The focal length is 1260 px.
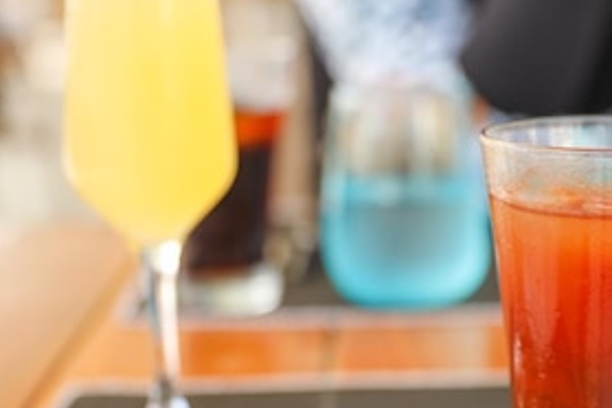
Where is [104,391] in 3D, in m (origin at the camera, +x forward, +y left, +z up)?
(0.84, 0.13, -0.12)

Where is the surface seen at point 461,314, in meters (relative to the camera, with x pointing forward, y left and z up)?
(1.00, -0.13, -0.09)

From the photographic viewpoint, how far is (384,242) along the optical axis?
3.32ft

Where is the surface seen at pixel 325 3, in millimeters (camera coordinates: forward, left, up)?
(1587, -26, 248)

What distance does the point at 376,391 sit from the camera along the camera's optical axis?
0.82 m

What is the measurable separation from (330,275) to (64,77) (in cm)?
41

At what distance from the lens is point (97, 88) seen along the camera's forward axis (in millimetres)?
745

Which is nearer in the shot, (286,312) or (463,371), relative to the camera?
(463,371)

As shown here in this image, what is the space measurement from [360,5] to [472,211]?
56 centimetres

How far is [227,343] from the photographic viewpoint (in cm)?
95

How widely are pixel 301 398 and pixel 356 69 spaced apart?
0.75 m

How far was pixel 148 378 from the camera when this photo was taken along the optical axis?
2.85 feet

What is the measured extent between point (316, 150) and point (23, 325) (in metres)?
1.38

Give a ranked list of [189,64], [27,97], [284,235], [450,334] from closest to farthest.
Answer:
1. [189,64]
2. [450,334]
3. [284,235]
4. [27,97]

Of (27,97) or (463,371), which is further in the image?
(27,97)

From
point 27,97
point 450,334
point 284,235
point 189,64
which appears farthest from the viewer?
point 27,97

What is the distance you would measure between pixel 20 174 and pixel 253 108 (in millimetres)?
5082

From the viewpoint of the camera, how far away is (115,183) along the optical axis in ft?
2.48

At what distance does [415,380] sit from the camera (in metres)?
0.84

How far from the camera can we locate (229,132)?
797 millimetres

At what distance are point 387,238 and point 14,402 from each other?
33 centimetres

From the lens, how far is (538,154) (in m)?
0.50
